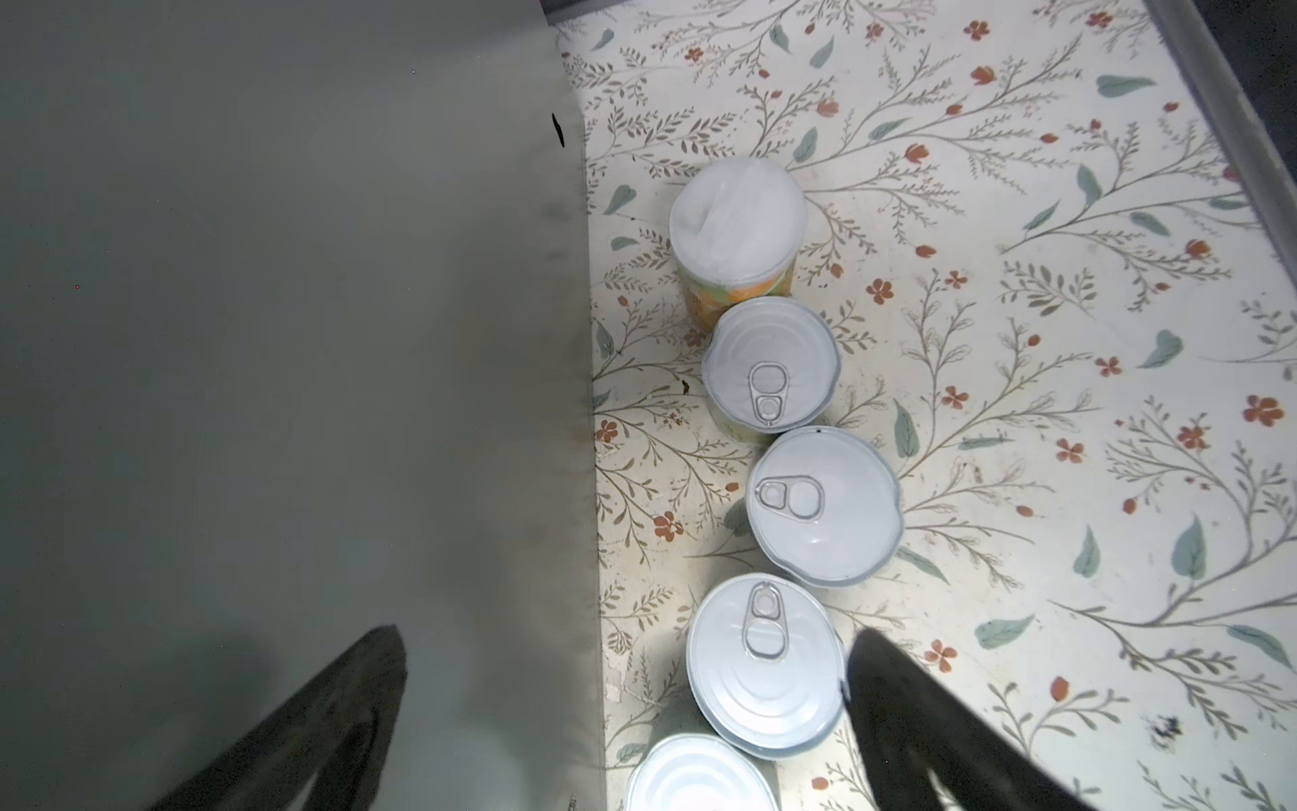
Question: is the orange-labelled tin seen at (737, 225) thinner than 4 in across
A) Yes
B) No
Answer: A

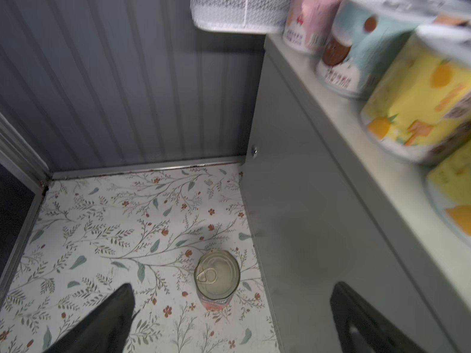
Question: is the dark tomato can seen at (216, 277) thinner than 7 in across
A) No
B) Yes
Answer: B

